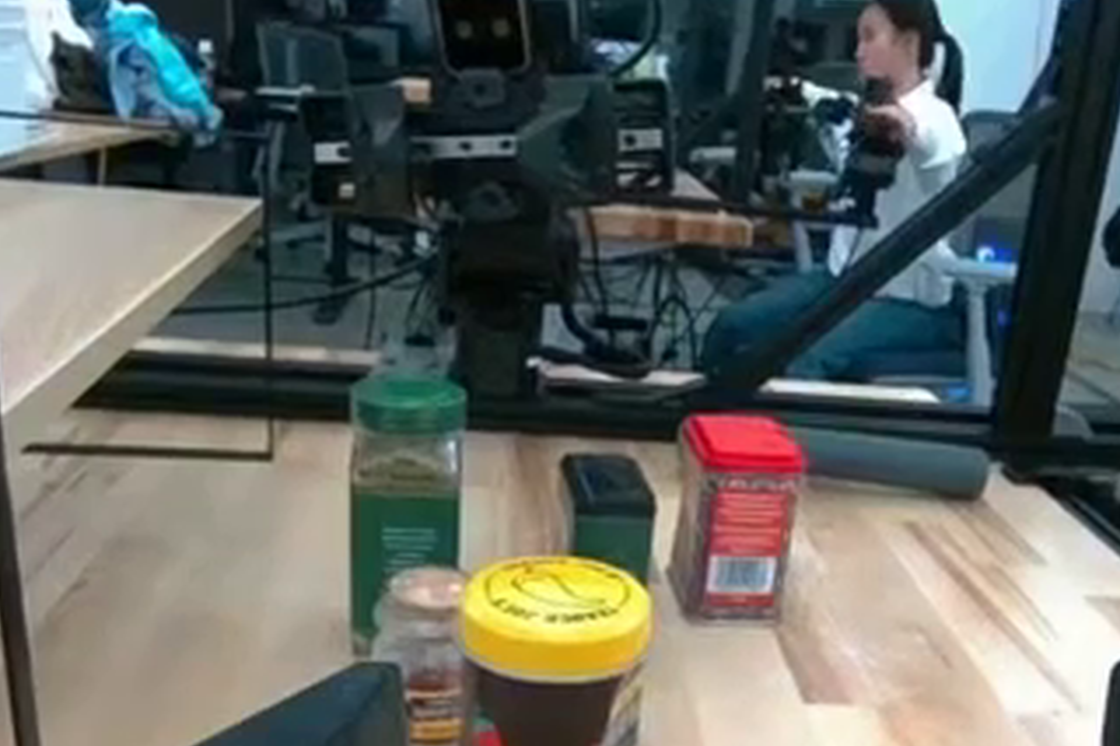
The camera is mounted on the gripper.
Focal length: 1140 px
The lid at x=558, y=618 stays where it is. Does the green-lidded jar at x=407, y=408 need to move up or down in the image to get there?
Down.
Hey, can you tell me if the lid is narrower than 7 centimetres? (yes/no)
Yes.
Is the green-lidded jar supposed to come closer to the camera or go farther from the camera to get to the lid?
Closer.
